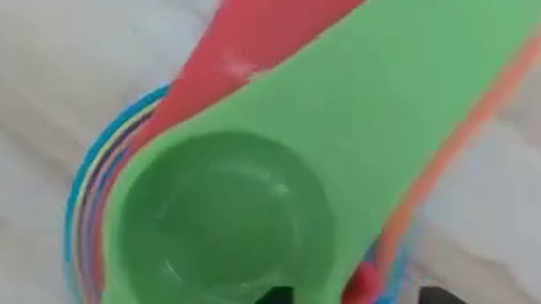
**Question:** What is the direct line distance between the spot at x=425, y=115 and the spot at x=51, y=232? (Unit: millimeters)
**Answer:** That's roughly 131 mm.

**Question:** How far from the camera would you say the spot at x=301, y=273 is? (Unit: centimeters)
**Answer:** About 11.9 cm from the camera.

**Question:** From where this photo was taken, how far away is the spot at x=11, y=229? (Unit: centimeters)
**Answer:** Depth: 19.1 cm.

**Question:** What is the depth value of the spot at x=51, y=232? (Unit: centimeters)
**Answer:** I'd say 19.1 cm.

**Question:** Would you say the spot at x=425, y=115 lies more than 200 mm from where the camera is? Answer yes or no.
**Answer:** no

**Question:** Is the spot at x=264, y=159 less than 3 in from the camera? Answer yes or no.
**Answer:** no

